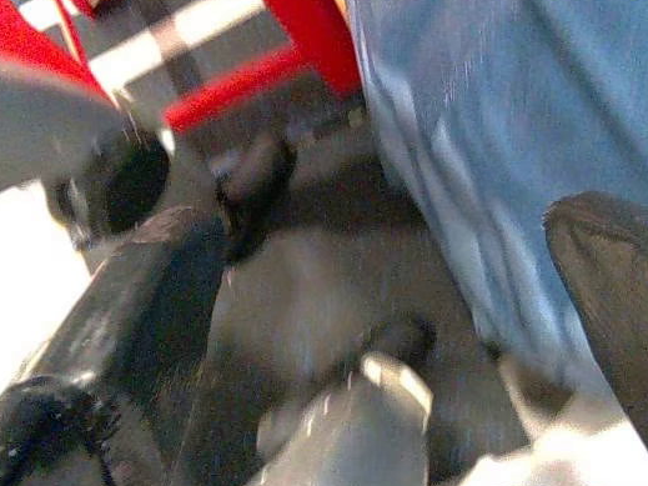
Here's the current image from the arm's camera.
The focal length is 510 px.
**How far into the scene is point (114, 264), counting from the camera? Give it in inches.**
2.8in.

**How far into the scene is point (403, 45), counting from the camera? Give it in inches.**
12.5in.

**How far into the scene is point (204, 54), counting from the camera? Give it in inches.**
31.5in.

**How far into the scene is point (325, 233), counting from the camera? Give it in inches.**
28.6in.

